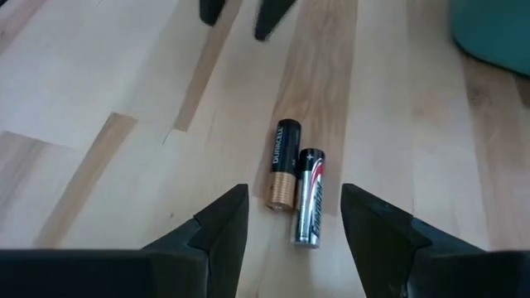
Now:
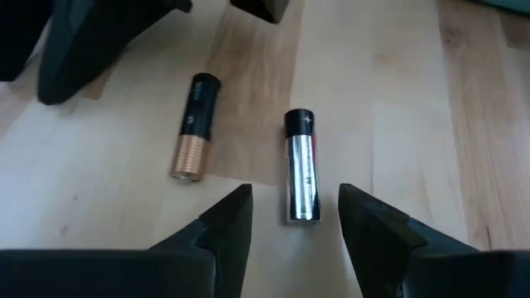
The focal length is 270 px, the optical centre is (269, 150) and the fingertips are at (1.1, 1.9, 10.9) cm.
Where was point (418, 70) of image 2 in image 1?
[448, 124]
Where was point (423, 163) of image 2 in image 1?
[455, 206]
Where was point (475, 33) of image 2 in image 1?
[496, 93]
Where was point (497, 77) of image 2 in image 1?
[515, 133]
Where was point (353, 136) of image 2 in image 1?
[397, 180]
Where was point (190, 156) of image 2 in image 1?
[282, 190]
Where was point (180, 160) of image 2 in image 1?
[275, 192]
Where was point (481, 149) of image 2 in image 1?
[503, 197]
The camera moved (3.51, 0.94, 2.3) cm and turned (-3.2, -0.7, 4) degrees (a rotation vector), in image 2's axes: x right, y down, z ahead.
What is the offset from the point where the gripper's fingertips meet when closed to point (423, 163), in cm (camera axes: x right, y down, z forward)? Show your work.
Match in image 1: (455, 206)
Lens distortion: small
Without the rotation = (455, 206) rotated by (3.2, 0.7, -4) degrees = (461, 178)
Parallax in x = 461 − 423 = 38 px
Pixels from centre = 461 − 269 = 192 px
Depth = (focal length × move right − pixels from centre × move ahead) ÷ parallax = (270 × 3.51 − 192 × 2.3) ÷ 38 = (947.7 − 441.6) ÷ 38 = 506.1 ÷ 38 = 13.3 cm
Right of the camera = (x − centre x) × depth ÷ focal length = (423 − 269) × 13.3 ÷ 270 = 7.6 cm
Down from the camera = (y − centre y) × depth ÷ focal length = (163 − 150) × 13.3 ÷ 270 = 0.6 cm
Offset = (right, down, depth) − fingertips = (7.6, 0.6, 13.3) − (1.1, 1.9, 10.9) = (6.5, -1.3, 2.4) cm
Between the fingers? no
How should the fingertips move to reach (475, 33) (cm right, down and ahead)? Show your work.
Match in image 1: (496, 93)
Lens distortion: small
Without the rotation = (496, 93) rotated by (3.2, 0.7, -4) degrees = (500, 60)
Parallax in y = 60 − 33 = 27 px
Pixels from centre = 60 − 150 = -90 px
Depth = (focal length × move down − pixels from centre × move ahead) ÷ parallax = (270 × 0.94 − (-90) × 2.3) ÷ 27 = (253.8 − (-207)) ÷ 27 = 460.8 ÷ 27 = 17.1 cm
Right of the camera ≈ 13.2 cm
Down from the camera ≈ -7.5 cm
Offset = (right, down, depth) − fingertips = (13.2, -7.5, 17.1) − (1.1, 1.9, 10.9) = (12.1, -9.4, 6.2) cm
Between the fingers? no
